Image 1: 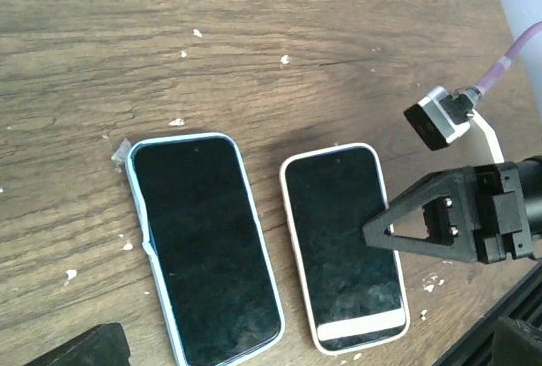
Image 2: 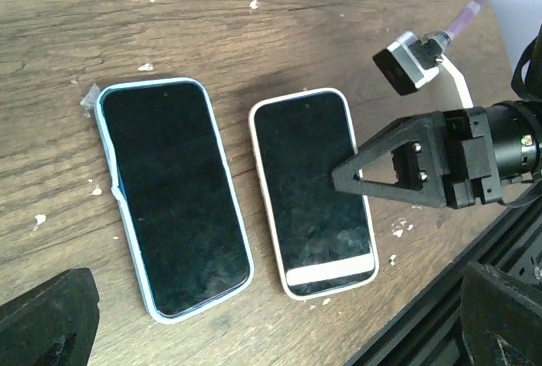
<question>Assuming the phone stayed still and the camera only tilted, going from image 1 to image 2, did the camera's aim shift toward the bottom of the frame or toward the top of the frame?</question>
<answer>toward the bottom of the frame</answer>
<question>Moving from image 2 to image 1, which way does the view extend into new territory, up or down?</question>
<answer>up</answer>
